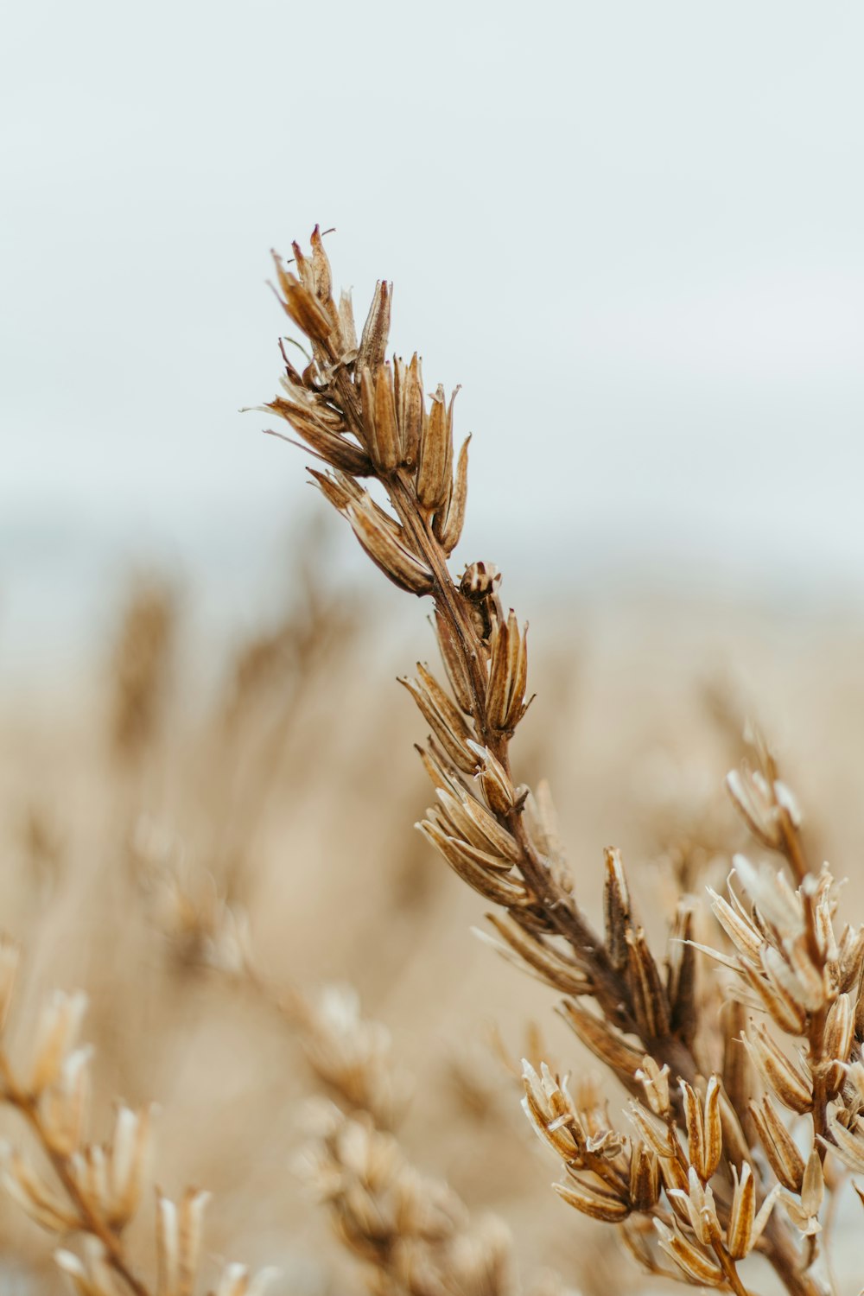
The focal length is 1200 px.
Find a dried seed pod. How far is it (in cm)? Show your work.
Position in the image: (682, 974)
Endpoints: (682, 897), (684, 1042)
Size in pixels = √((684 − 682)² + (1042 − 897)²) = 145 px
Real size ≈ 2.5 cm
Depth = focal length × real size / size in pixels = 1200 × 2.5 / 145 = 20.7 cm
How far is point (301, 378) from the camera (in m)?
0.197
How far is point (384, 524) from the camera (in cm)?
19.5
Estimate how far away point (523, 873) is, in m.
0.197
